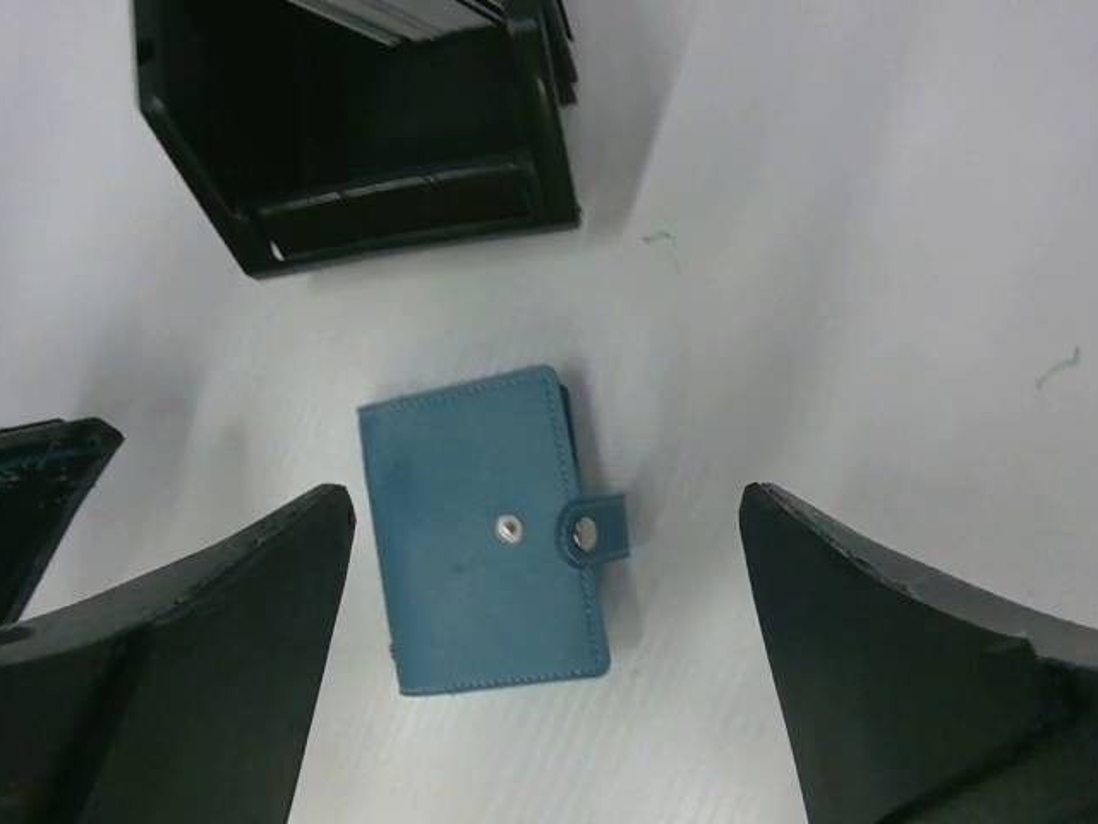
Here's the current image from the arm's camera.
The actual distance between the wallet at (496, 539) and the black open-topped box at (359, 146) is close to 6.2 inches.
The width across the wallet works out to 3.5 inches.
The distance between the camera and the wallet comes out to 9.8 inches.
